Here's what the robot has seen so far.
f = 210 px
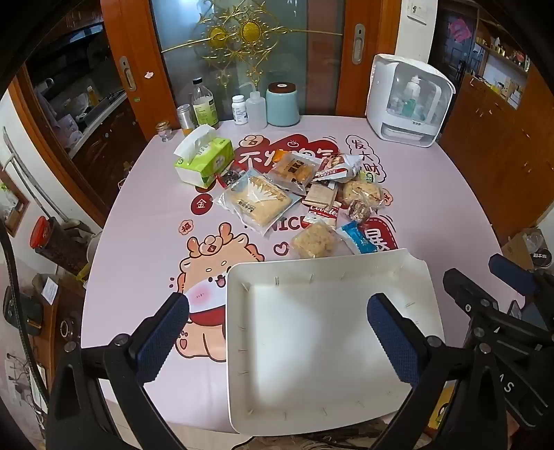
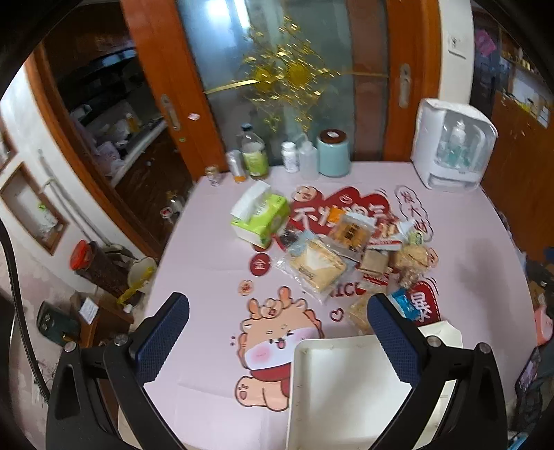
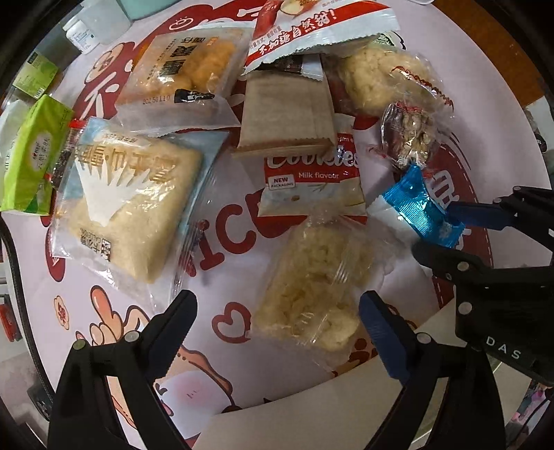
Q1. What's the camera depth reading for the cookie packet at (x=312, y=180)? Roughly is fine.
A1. Approximately 0.12 metres.

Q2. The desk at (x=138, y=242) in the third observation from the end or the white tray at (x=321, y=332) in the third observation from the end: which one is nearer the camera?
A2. It looks like the white tray is nearer.

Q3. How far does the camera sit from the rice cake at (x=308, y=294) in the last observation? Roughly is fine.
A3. 0.11 metres or so.

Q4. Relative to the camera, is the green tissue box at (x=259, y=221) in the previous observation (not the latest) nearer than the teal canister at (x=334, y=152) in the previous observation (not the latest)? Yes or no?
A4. Yes

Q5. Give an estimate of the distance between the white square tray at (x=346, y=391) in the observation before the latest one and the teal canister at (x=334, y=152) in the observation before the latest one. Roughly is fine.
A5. It comes to 0.62 metres.

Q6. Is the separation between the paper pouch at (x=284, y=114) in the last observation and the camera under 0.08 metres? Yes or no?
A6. No

